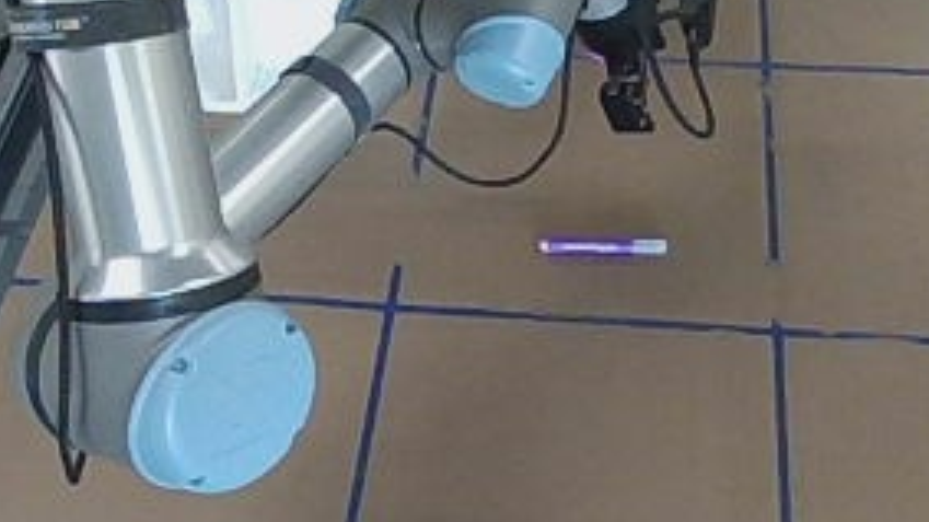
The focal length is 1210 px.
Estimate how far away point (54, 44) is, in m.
0.636
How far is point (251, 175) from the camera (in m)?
0.877
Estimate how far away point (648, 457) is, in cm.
115.4
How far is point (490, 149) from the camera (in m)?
1.387
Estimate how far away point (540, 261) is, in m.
1.291
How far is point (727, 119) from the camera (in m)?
1.403
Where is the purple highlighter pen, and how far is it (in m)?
(556, 244), 1.295 m
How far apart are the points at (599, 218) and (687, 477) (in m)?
0.332
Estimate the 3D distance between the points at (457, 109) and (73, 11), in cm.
81.5
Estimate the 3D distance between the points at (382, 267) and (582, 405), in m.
0.272
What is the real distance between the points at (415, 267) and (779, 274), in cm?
38.6
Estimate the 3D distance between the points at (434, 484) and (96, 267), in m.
0.511
